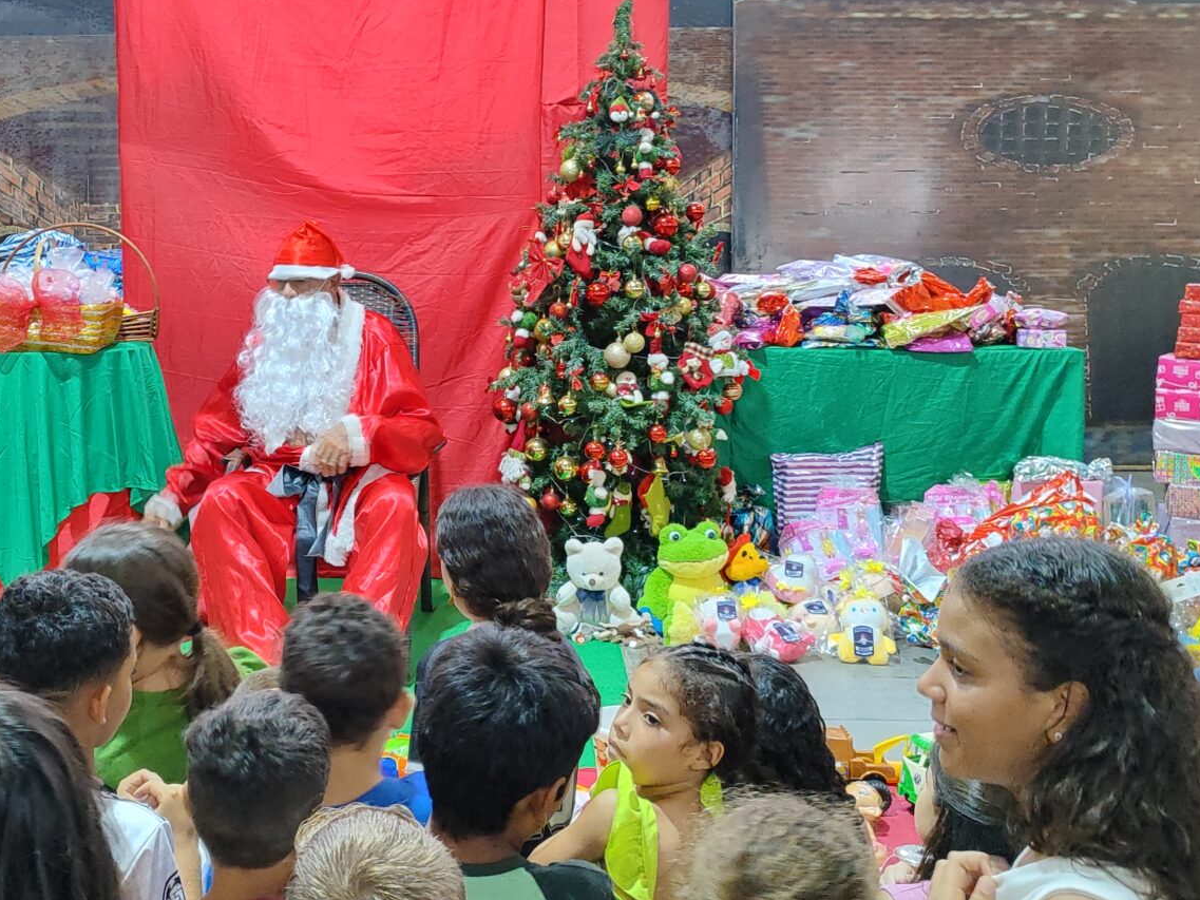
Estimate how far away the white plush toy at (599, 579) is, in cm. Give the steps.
Edges: (599, 541), (599, 628)
Real size ≈ 30.6 cm
Size in pixels = 628 − 541 = 87 px
Focal length ≈ 1460 px
Distance from the camera = focal length × real size ÷ size in pixels = 1460 × 30.6 ÷ 87 = 513.5 cm
